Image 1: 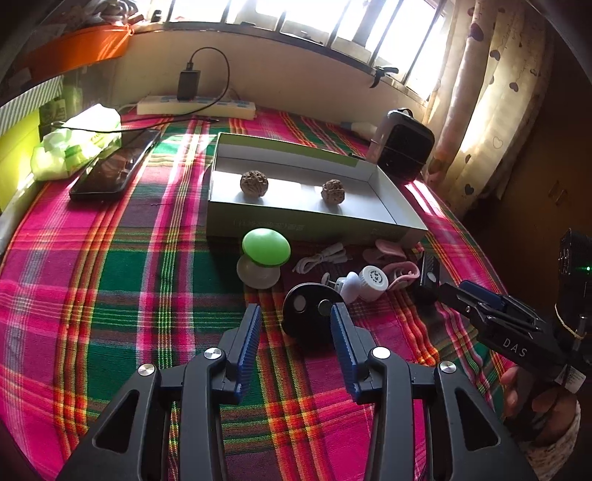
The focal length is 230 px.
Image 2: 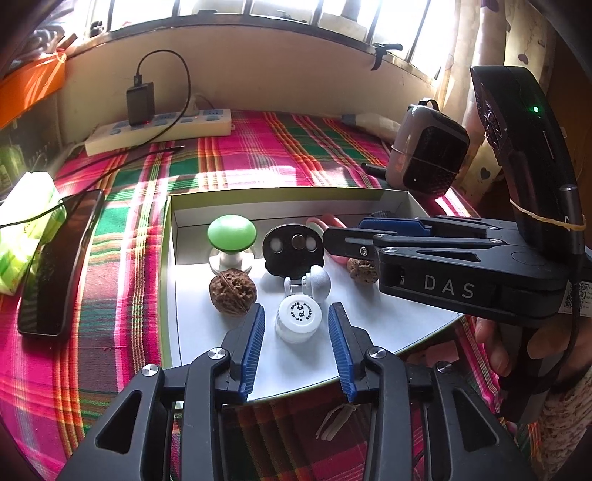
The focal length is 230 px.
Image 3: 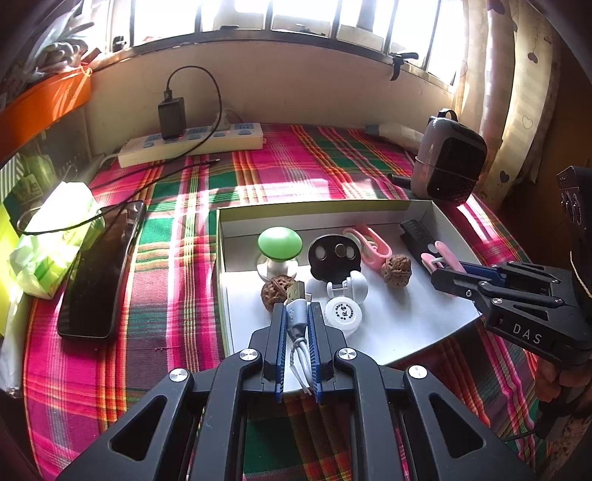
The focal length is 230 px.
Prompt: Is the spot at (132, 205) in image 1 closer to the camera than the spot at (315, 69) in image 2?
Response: yes

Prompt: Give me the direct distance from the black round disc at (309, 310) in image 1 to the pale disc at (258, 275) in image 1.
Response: 4.6 centimeters

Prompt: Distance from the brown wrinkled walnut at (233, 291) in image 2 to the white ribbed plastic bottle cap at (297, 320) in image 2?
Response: 4.1 centimeters

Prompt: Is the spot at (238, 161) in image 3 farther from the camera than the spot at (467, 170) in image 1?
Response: no

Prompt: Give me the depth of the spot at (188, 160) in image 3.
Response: 30.3 centimeters

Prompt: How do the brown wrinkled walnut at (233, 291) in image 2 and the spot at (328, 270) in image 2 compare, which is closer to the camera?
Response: the brown wrinkled walnut at (233, 291) in image 2

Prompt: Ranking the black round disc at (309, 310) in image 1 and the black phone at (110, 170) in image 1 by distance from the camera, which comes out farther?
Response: the black phone

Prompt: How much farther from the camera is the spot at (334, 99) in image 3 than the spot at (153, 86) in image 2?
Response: 19.0 centimeters

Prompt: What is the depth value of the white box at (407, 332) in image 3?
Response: 16.1 centimeters

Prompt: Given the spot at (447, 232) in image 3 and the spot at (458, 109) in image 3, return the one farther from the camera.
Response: the spot at (458, 109) in image 3

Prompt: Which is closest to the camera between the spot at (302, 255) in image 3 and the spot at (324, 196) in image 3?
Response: the spot at (302, 255) in image 3

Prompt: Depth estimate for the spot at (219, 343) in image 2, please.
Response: 12.6 centimeters

